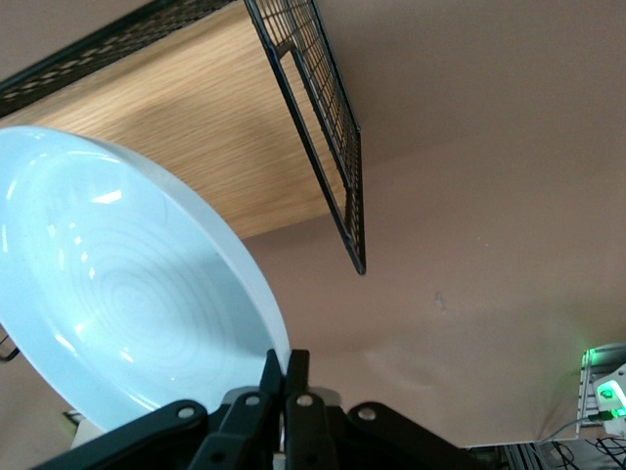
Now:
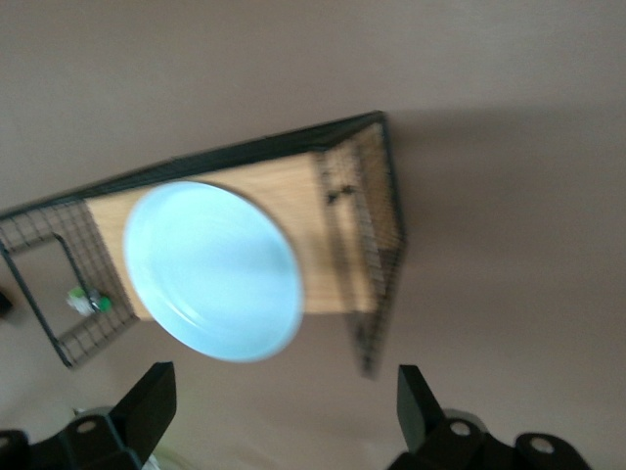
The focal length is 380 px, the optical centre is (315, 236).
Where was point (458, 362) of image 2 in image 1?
[444, 248]
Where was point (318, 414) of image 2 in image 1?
[316, 340]
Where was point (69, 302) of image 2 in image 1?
hidden
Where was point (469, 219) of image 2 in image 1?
[428, 88]
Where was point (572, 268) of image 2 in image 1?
[543, 116]
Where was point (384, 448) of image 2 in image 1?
[388, 353]
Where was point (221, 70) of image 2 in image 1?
out of view
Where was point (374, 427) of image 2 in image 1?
[374, 336]
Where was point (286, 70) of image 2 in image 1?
out of view
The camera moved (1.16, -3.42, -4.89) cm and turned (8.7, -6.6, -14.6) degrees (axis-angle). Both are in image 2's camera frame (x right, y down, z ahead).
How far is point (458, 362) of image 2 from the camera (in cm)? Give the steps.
In image 1: (444, 248)
Lens distortion: small
With the camera's turn undone = (444, 248) rotated by (-8.7, 6.6, 14.6) degrees = (483, 349)
Parallax in x = 483 - 458 = 25 px
Pixels from centre = 483 - 315 = 168 px
Depth = (focal length × move right - pixels from centre × move ahead) / parallax = (380 × 1.16 - 168 × (-4.89)) / 25 = (440.8 - (-821.52)) / 25 = 1262.32 / 25 = 50.5 cm
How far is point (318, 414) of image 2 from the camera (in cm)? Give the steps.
In image 1: (316, 340)
Lens distortion: small
With the camera's turn undone = (316, 340) rotated by (-8.7, 6.6, 14.6) degrees = (325, 407)
Parallax in x = 325 - 318 = 7 px, too small to triangulate
Depth ≈ 63.4 cm
